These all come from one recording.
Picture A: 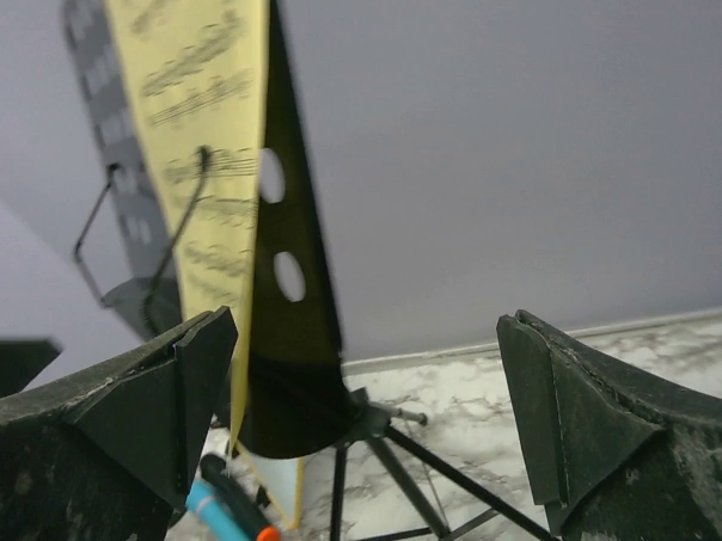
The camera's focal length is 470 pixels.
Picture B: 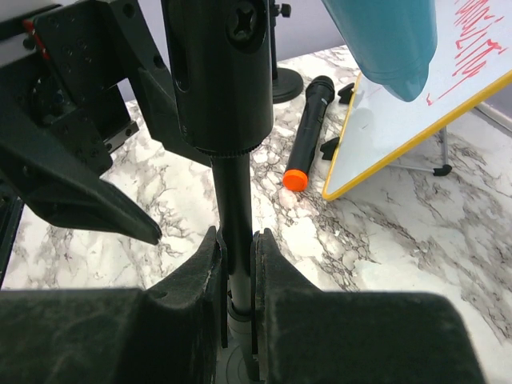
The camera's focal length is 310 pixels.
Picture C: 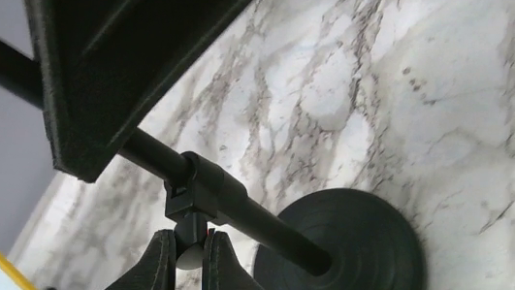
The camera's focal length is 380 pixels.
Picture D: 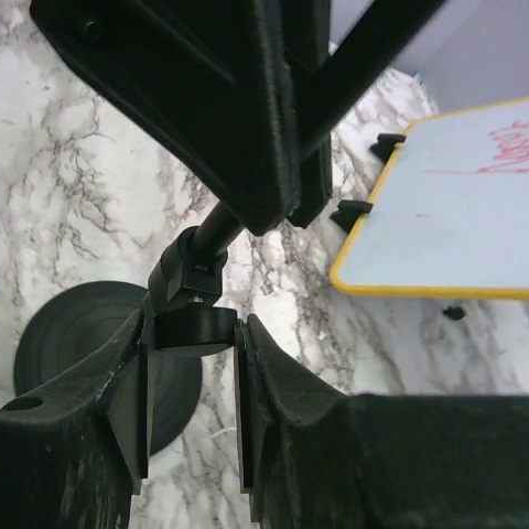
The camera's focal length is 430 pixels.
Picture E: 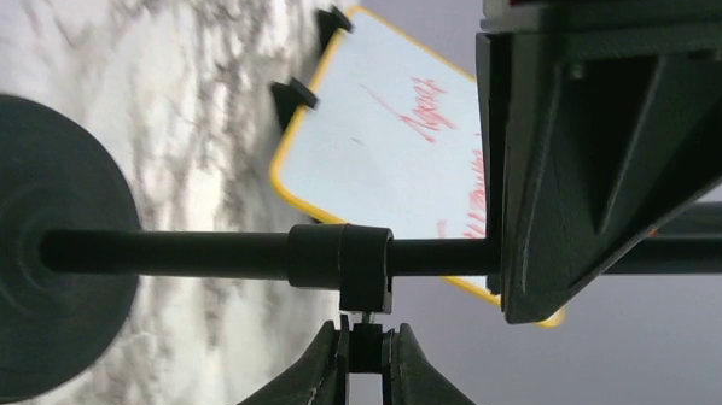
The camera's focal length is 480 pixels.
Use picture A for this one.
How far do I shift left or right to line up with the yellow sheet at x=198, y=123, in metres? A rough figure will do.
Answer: Left 0.08 m
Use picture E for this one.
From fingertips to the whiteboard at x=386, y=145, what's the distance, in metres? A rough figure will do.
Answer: Around 0.31 m
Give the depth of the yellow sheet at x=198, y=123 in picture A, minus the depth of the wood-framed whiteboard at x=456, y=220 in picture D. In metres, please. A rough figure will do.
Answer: -0.12 m
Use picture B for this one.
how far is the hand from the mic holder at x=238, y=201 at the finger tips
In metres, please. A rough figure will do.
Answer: Around 0.05 m
